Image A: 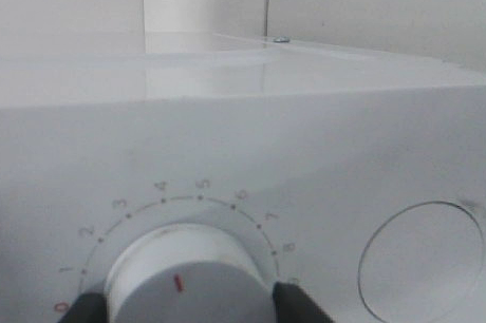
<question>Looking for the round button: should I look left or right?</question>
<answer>Right</answer>
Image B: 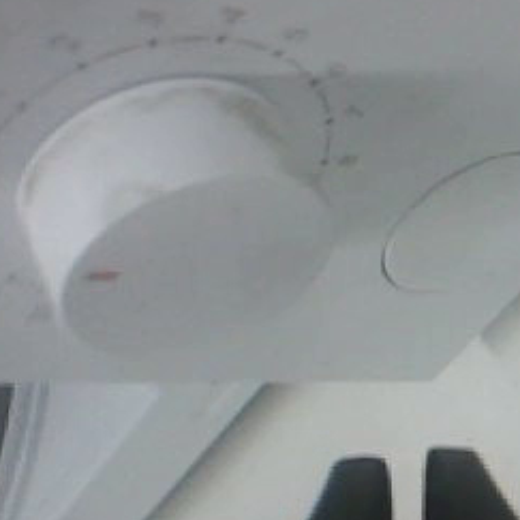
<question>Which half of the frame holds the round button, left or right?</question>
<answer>Left</answer>
